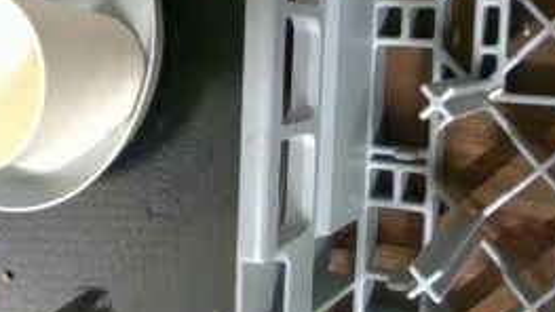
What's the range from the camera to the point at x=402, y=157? Its depth is about 278 millimeters.
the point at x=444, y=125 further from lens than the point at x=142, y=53 nope
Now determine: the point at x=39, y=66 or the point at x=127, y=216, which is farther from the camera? I'd go with the point at x=127, y=216.
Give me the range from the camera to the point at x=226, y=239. Roughly 341 millimeters from the viewpoint.
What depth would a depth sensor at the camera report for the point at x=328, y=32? About 236 millimeters from the camera.
